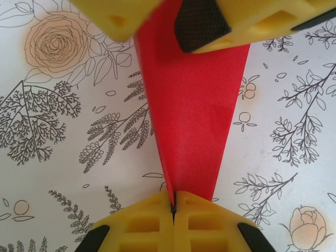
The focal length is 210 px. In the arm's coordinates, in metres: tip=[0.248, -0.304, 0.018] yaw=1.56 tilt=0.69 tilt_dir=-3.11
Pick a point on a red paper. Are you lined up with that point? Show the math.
Red paper: at (194, 115)
Where the gripper would land if it went straight down: (173, 200)
Offset right in the picture ≈ 0.011 m
Offset up in the picture ≈ 0.040 m
Picture right, in the arm's axes = (cos(yaw), sin(yaw)) = (cos(1.56), sin(1.56)) = (0.011, 1.000)
Picture up, in the arm's axes = (-sin(yaw), cos(yaw)) = (-1.000, 0.011)
Move = offset right * picture right + offset up * picture up = 0.011 * (0.011, 1.000) + 0.040 * (-1.000, 0.011) = (-0.040, 0.011) m
Goal = tip + move = (0.248, -0.304) + (-0.040, 0.011) = (0.208, -0.293) m
Length of the move = sqrt((-0.040)^2 + 0.011^2) = 0.041 m
Lined up (within 0.02 m)? 0.041 >= 0.02, so no
